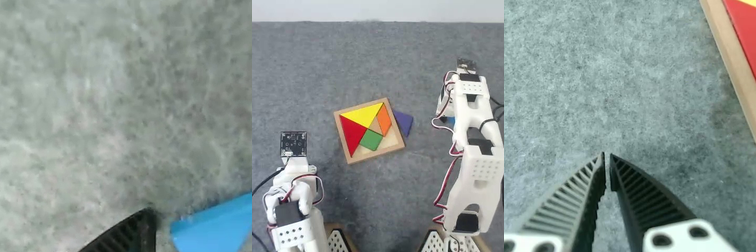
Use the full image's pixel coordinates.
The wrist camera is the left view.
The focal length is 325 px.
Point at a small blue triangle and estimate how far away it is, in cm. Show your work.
Position in the image: (217, 233)
Opposite edges: (189, 216), (240, 245)
Size in the image = sqrt((240 - 189)**2 + (245 - 216)**2) = 59 px
Physical size ~ 2.0 cm
Depth = focal length * physical size / size in the image = 325 * 2.0 / 59 = 11.0 cm
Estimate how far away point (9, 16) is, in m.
0.093
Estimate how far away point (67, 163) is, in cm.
11.1
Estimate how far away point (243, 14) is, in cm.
9.0
